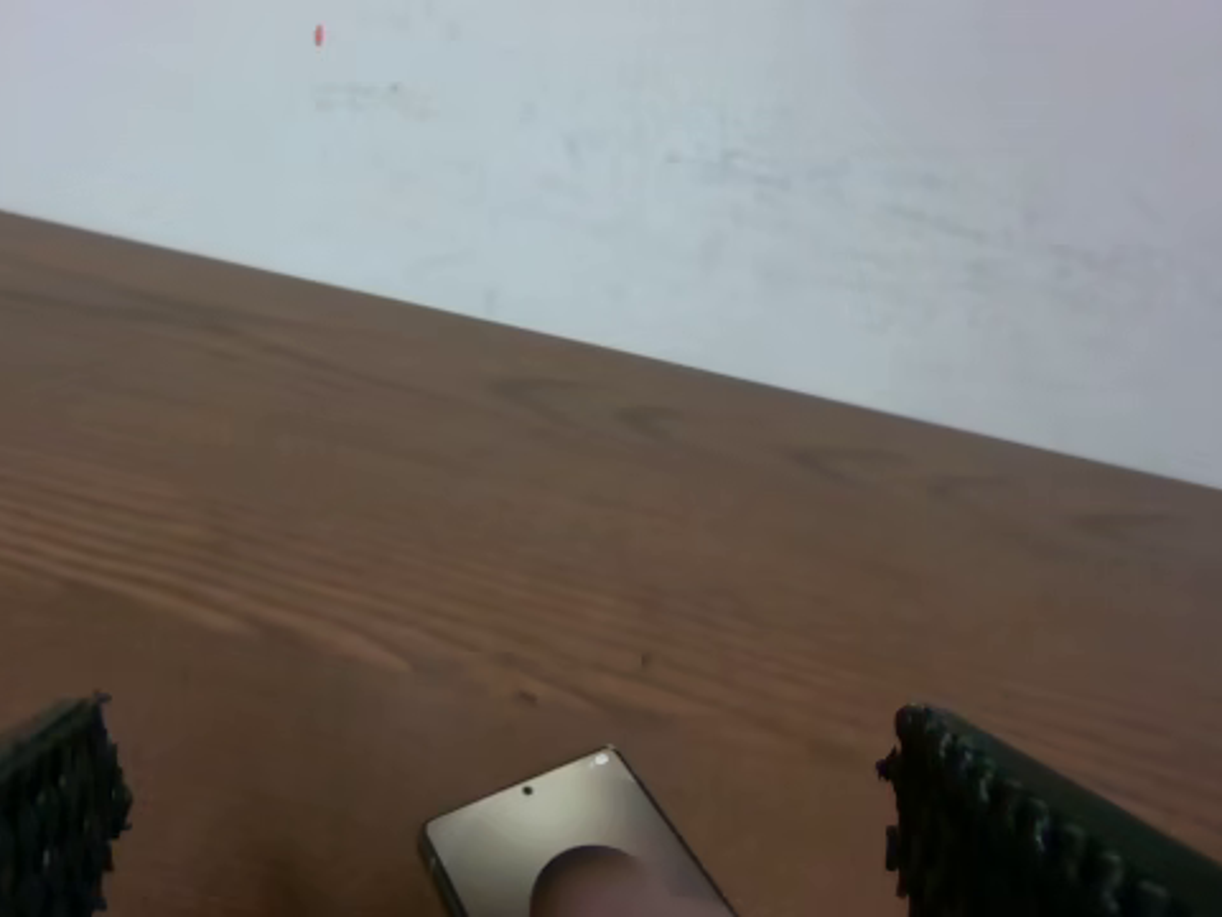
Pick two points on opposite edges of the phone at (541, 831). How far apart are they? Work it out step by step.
Real span ≈ 8.1 cm
Endpoints: (423, 831), (675, 831)
Span in pixels = 675 - 423 = 252 px
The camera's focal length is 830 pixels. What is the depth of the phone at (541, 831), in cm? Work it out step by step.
Distance = focal length * real span / span in pixels = 830 * 8.1 / 252 = 26.7 cm
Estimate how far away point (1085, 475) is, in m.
0.598
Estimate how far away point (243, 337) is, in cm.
51.8
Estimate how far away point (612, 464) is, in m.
0.478
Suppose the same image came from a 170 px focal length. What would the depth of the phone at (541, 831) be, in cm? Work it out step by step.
Distance = focal length * real span / span in pixels = 170 * 8.1 / 252 = 5.5 cm
